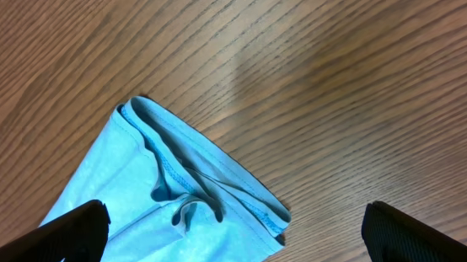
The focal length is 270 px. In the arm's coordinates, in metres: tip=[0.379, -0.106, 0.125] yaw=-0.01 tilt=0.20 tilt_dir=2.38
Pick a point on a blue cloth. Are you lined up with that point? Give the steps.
Blue cloth: pixel (199, 217)
Where the gripper would land: (260, 112)
Offset right in the picture ≈ -0.051 m
Offset up in the picture ≈ -0.099 m
Picture right, in the arm's axes = (cos(yaw), sin(yaw)) = (cos(-0.01), sin(-0.01)) = (1.000, -0.010)
Picture up, in the arm's axes = (-sin(yaw), cos(yaw)) = (0.010, 1.000)
Move = offset right * picture right + offset up * picture up = -0.051 * (1.000, -0.010) + (-0.099) * (0.010, 1.000) = (-0.052, -0.098) m
Goal = tip + move = (0.379, -0.106) + (-0.052, -0.098) = (0.327, -0.204) m
Length of the move = sqrt((-0.052)^2 + (-0.098)^2) = 0.111 m
Lined up (within 0.02 m)? 0.111 >= 0.02, so no
